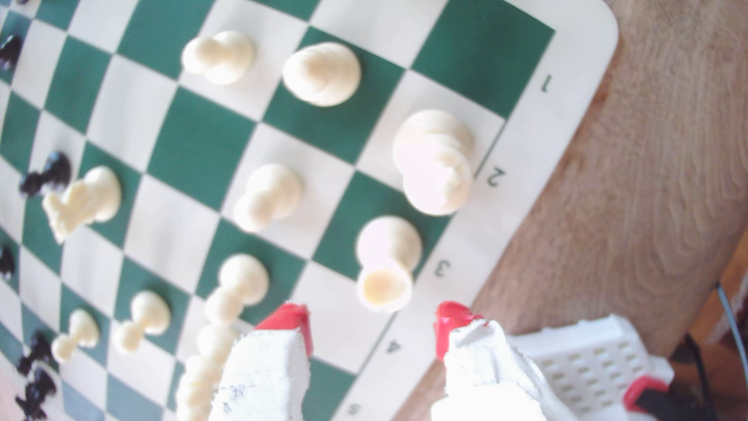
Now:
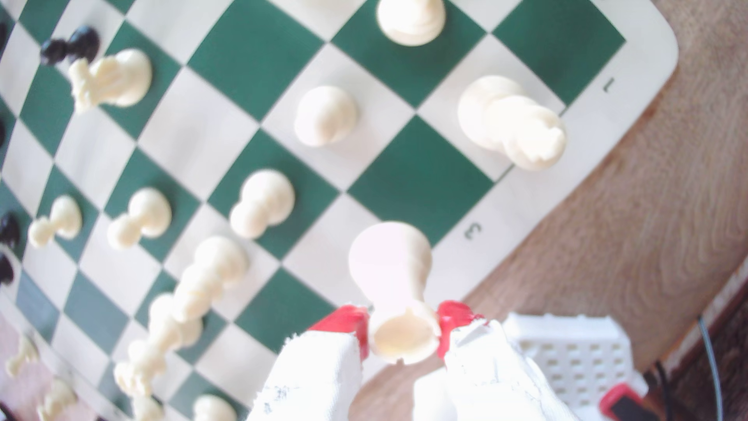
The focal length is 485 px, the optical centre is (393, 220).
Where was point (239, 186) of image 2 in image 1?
[217, 275]
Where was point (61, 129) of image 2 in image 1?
[58, 250]
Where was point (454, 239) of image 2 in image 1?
[425, 280]
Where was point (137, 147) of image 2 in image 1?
[125, 256]
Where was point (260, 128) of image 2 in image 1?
[221, 217]
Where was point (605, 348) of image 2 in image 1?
[612, 349]
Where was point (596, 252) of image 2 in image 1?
[580, 255]
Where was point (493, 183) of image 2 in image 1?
[449, 216]
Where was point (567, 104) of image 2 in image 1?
[506, 117]
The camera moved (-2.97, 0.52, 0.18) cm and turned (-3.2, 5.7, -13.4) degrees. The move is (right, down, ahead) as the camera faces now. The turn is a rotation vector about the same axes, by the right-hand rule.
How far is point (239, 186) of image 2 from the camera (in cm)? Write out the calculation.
Same point in image 1: (217, 275)
Lens distortion: too large to triangulate
Depth ≈ 16.2 cm
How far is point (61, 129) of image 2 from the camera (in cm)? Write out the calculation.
Same point in image 1: (58, 250)
Lens distortion: too large to triangulate
Depth ≈ 15.2 cm
